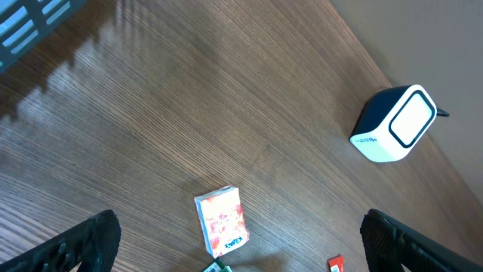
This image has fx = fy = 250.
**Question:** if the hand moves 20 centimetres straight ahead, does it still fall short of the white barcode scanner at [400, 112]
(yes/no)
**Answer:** yes

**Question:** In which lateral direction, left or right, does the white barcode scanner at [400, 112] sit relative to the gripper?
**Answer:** right

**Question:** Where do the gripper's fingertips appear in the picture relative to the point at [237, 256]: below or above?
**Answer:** above

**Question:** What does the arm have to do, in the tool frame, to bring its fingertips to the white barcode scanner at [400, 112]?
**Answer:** right 25.4 centimetres, down 6.6 centimetres, forward 29.8 centimetres

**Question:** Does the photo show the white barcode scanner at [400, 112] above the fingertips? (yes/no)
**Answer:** yes

